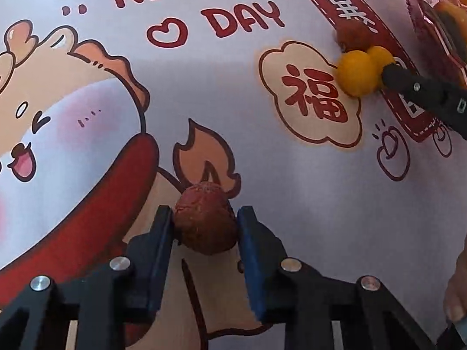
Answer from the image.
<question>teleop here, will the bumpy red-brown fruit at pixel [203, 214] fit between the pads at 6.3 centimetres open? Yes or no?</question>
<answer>Yes</answer>
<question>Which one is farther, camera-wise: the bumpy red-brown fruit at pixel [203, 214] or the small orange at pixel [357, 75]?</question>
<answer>small orange</answer>
